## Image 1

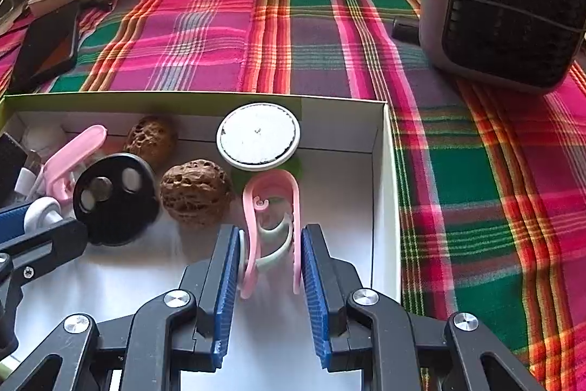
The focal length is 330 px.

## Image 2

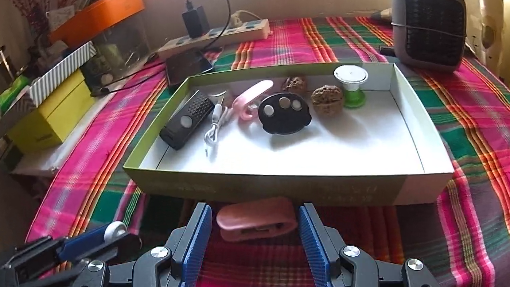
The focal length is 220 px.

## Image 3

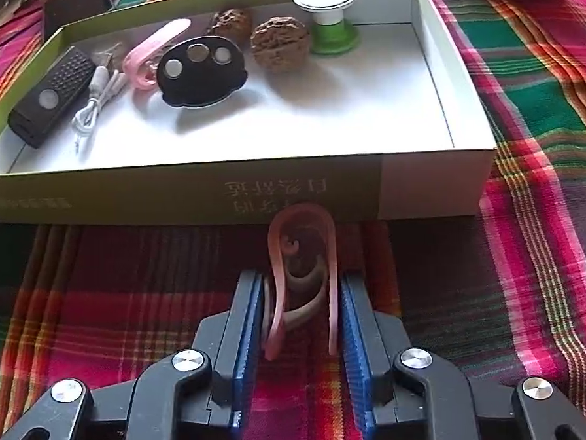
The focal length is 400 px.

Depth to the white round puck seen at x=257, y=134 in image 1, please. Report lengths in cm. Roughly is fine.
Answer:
It's roughly 13 cm from the lens.
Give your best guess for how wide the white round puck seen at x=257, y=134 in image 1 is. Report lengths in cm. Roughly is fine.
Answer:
Somewhere near 3 cm.
